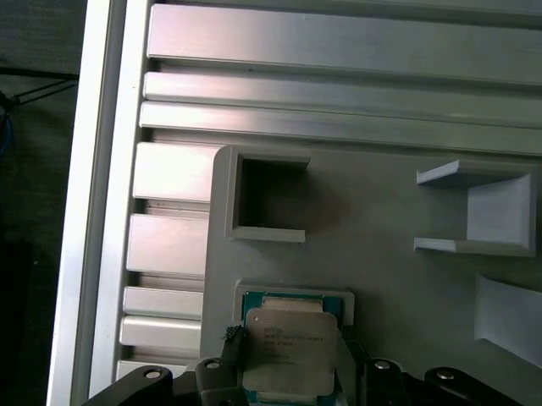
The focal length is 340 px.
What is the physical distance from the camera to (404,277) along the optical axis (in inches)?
6.84

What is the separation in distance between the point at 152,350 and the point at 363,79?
0.191 m

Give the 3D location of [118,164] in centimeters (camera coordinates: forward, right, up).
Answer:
(18.6, -8.4, 2.3)

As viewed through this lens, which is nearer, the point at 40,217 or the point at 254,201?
the point at 254,201

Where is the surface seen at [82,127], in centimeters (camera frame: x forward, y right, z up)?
(18.7, -10.5, 4.4)

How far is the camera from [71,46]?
107.8 centimetres

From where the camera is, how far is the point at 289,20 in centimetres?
18.8

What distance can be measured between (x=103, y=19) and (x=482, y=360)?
277 millimetres

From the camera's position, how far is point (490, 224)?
157 mm

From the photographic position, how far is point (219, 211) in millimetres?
177

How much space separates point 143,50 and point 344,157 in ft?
0.420

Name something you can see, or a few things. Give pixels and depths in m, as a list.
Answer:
- bracket-shaped block (478,207): 0.166 m

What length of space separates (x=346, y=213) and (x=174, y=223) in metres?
0.093

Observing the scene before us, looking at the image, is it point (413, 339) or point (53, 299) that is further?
point (53, 299)

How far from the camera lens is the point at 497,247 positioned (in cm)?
13.5

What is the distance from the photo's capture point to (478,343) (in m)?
0.172

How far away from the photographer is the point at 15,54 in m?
1.083
